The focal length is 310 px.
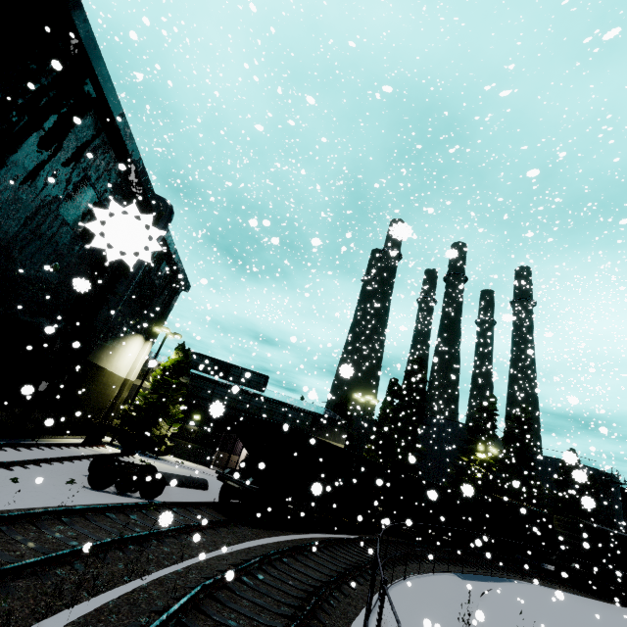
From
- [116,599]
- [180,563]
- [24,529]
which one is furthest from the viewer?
[180,563]

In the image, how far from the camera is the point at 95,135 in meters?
15.5

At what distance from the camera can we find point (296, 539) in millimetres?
14242

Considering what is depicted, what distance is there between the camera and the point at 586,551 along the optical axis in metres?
25.6

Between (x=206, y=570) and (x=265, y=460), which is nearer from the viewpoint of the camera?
(x=206, y=570)

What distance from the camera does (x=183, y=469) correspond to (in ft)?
78.3

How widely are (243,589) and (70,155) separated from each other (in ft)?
60.3

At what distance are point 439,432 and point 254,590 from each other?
1612 inches

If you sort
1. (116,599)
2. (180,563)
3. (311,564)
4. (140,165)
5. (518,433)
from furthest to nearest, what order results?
(518,433)
(140,165)
(311,564)
(180,563)
(116,599)

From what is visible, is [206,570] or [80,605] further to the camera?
[206,570]

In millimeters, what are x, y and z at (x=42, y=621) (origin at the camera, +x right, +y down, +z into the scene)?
(-4226, 4807, 4891)

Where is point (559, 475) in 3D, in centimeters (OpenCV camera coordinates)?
(3375, 2221, 4294)

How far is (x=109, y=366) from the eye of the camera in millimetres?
24391

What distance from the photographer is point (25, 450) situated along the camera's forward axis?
14469 millimetres

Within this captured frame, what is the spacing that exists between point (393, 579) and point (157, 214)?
24387 millimetres

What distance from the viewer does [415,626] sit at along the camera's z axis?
9039 millimetres

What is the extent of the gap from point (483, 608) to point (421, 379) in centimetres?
3074

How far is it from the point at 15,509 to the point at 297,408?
25588 mm

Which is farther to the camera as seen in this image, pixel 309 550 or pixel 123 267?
pixel 123 267

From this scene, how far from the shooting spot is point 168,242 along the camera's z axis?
24.8m

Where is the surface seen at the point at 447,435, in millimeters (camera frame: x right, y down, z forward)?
(18196, 16596, 42656)

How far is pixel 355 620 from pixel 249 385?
28883 millimetres

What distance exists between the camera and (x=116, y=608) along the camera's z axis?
18.5 ft
